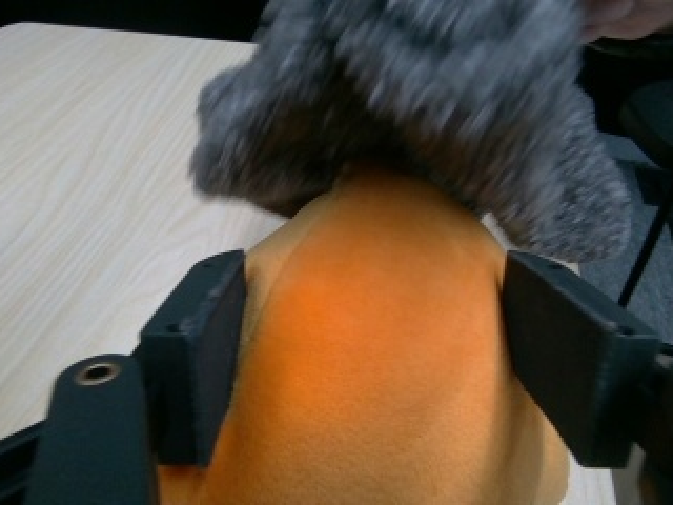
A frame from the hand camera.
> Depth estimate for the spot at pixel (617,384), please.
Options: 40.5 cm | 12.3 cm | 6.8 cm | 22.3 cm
6.8 cm
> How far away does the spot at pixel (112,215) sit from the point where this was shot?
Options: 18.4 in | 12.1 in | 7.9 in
12.1 in
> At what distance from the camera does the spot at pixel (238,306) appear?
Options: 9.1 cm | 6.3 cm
9.1 cm
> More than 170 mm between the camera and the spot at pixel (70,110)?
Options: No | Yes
Yes
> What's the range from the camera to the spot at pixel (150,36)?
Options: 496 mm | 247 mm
496 mm
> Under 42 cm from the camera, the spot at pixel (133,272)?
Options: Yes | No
Yes
